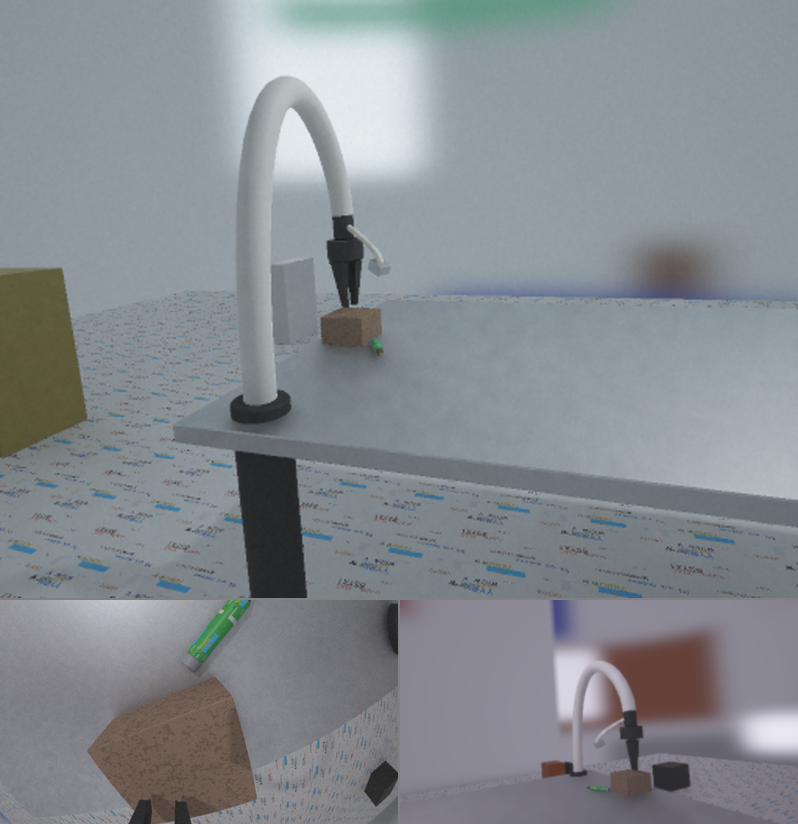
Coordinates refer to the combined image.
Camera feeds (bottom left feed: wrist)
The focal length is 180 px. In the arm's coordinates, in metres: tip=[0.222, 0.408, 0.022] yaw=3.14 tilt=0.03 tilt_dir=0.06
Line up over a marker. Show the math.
Marker: at (218, 628)
Where the gripper would land: (164, 795)
Offset right in the image ≈ 0.040 m
Offset up in the image ≈ 0.132 m
Image right, in the arm's axes = (cos(yaw), sin(yaw)) = (cos(3.14), sin(3.14)) = (-1.000, 0.002)
Image up, in the arm's axes = (-sin(yaw), cos(yaw)) = (-0.002, -1.000)
Move = offset right × image right + offset up × image up = 0.040 × (-1.000, 0.002) + 0.132 × (-0.002, -1.000) = (-0.040, -0.132) m
Goal = tip + move = (0.222, 0.408) + (-0.040, -0.132) = (0.182, 0.276) m
Distance to move = √((-0.040)² + (-0.132)²) = 0.138 m
Lined up before the move (within 0.02 m)? 0.138 ≥ 0.02, so no
